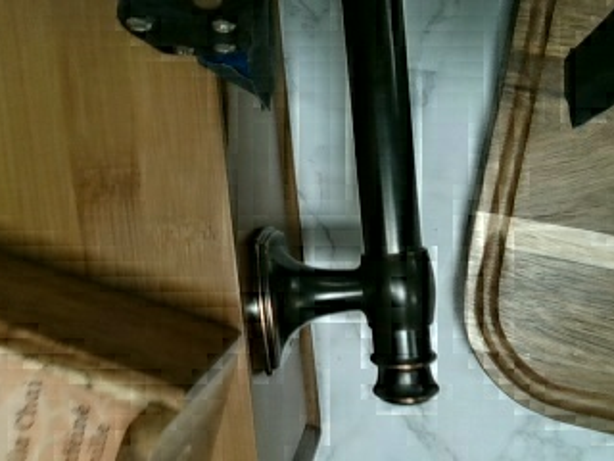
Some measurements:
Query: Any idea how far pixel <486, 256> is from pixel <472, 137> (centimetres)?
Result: I get 5.8 cm.
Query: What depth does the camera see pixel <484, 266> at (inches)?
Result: 10.9 in from the camera.
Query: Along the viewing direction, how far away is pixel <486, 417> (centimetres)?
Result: It's 29.8 cm away.
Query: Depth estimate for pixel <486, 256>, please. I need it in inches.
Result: Depth: 10.9 in.
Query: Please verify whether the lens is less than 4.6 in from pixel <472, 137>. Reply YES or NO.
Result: NO
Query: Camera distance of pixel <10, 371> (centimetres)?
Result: Roughly 14.0 cm from the viewpoint.
